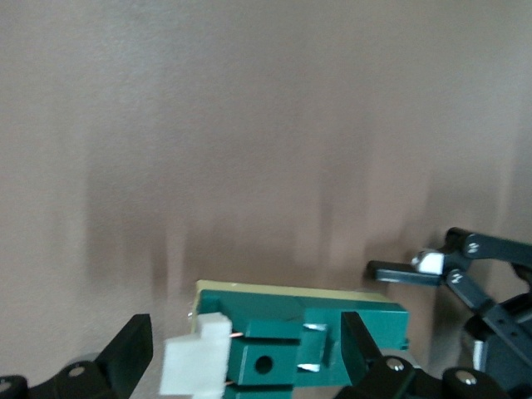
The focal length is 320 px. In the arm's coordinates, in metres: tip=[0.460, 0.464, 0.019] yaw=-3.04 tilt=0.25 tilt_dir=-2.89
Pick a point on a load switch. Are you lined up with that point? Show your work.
Load switch: at (299, 320)
Going straight down, the gripper lands at: (246, 317)
Error right in the image ≈ 0.021 m
Error up in the image ≈ 0.006 m
Image right, in the arm's axes = (cos(yaw), sin(yaw)) = (cos(-3.04), sin(-3.04)) = (-0.995, -0.101)
Image up, in the arm's axes = (-sin(yaw), cos(yaw)) = (0.101, -0.995)
Move = error right * image right + error up * image up = 0.021 * (-0.995, -0.101) + 0.006 * (0.101, -0.995) = (-0.020, -0.008) m
Goal = tip + move = (0.460, 0.464) + (-0.020, -0.008) = (0.440, 0.456) m
Distance to move = sqrt((-0.020)^2 + (-0.008)^2) = 0.022 m
Lined up (within 0.02 m)? 0.022 >= 0.02, so no
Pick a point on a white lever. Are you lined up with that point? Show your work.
White lever: at (195, 365)
Going straight down, the gripper lands at: (246, 317)
Error right in the image ≈ -0.027 m
Error up in the image ≈ -0.005 m
Image right, in the arm's axes = (cos(yaw), sin(yaw)) = (cos(-3.04), sin(-3.04)) = (-0.995, -0.101)
Image up, in the arm's axes = (-sin(yaw), cos(yaw)) = (0.101, -0.995)
Move = error right * image right + error up * image up = -0.027 * (-0.995, -0.101) + (-0.005) * (0.101, -0.995) = (0.026, 0.008) m
Goal = tip + move = (0.460, 0.464) + (0.026, 0.008) = (0.486, 0.472) m
Distance to move = sqrt(0.026^2 + 0.008^2) = 0.027 m
Lined up (within 0.02 m)? 0.027 >= 0.02, so no
